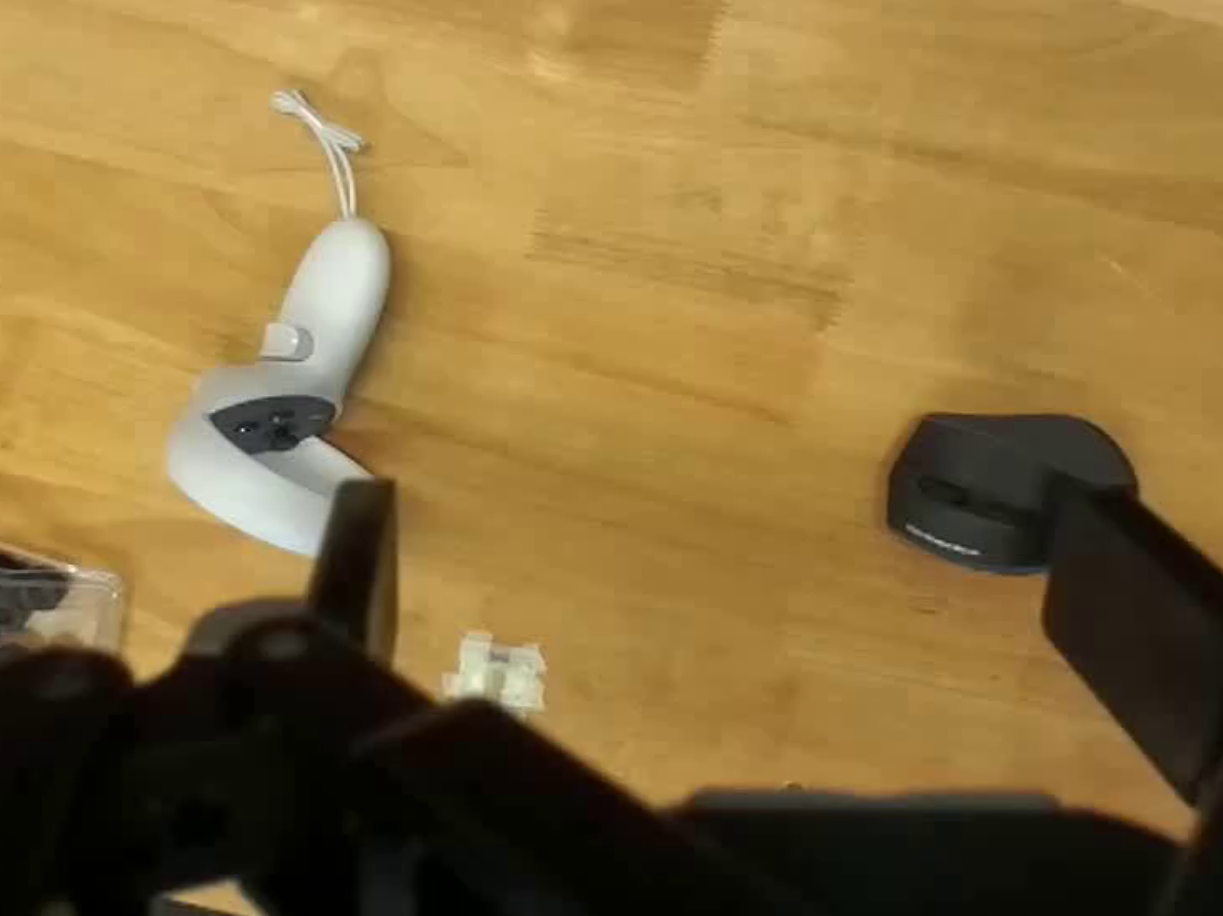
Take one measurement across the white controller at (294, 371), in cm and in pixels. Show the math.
Real size ≈ 15.3 cm
Endpoints: (244, 531), (352, 189)
Apparent size = sqrt((352 - 244)^2 + (531 - 189)^2) = 359 px
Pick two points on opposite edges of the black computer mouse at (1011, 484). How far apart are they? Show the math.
Real size ≈ 6.6 cm
Endpoints: (1010, 572), (1013, 415)
Apparent size = sqrt((1013 - 1010)^2 + (572 - 415)^2) = 157 px
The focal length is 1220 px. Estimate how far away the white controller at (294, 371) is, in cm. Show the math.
Distance = focal length * real size / apparent size = 1220 * 15.3 / 359 = 52.0 cm
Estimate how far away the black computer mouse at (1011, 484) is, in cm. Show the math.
Distance = focal length * real size / apparent size = 1220 * 6.6 / 157 = 51.3 cm
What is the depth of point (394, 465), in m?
0.56
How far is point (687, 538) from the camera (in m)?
0.56
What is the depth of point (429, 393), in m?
0.55
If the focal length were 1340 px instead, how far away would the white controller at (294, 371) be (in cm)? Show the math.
Distance = focal length * real size / apparent size = 1340 * 15.3 / 359 = 57.1 cm
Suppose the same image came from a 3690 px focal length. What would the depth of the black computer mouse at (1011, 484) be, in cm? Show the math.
Distance = focal length * real size / apparent size = 3690 * 6.6 / 157 = 155.1 cm
